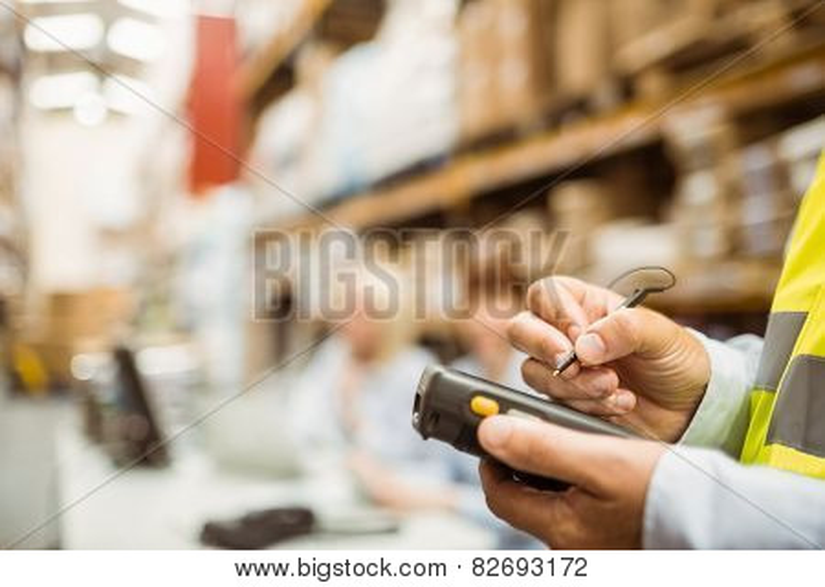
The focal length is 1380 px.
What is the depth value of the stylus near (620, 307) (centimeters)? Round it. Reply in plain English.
Roughly 95 cm.
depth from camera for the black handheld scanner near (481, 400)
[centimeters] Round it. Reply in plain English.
Roughly 86 cm from the viewpoint.
